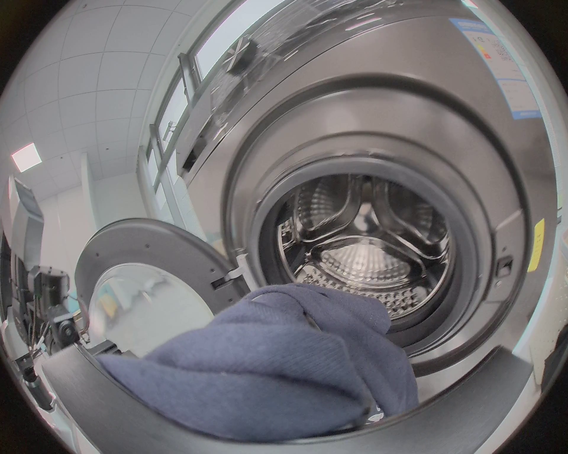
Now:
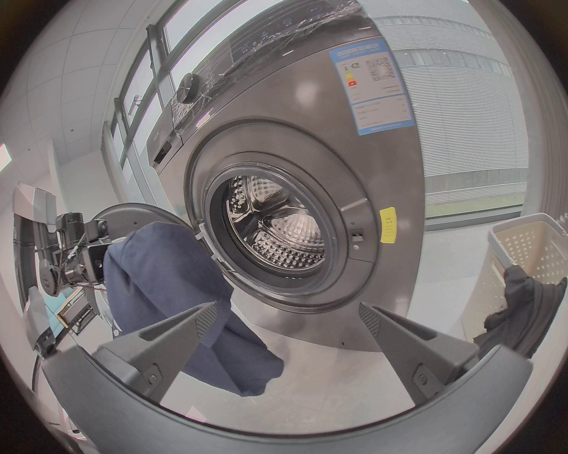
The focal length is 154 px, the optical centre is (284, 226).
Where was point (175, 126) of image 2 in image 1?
[216, 109]
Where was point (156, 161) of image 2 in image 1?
[185, 168]
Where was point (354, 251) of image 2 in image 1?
[494, 291]
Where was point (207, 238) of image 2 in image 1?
[248, 275]
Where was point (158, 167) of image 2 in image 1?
[187, 176]
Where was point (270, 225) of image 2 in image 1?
[319, 259]
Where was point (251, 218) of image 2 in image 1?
[299, 250]
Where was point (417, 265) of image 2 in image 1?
out of view
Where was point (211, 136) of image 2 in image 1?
[276, 113]
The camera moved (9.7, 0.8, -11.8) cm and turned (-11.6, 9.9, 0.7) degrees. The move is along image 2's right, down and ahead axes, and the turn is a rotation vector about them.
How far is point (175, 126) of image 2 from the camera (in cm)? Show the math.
Same point in image 1: (216, 109)
Lens distortion: too large to triangulate
Depth by eye ≈ 23.8 cm
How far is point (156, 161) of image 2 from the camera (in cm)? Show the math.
Same point in image 1: (185, 168)
Lens distortion: too large to triangulate
Depth by eye ≈ 33.6 cm
